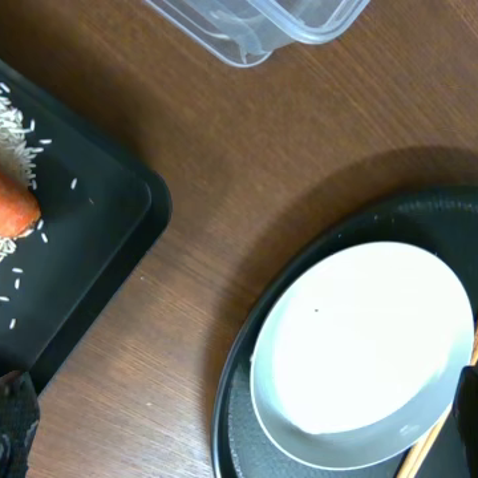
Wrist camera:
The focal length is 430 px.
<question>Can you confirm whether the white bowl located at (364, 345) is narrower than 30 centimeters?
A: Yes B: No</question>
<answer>A</answer>
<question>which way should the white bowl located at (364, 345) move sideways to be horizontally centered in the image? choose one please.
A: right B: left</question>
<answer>B</answer>
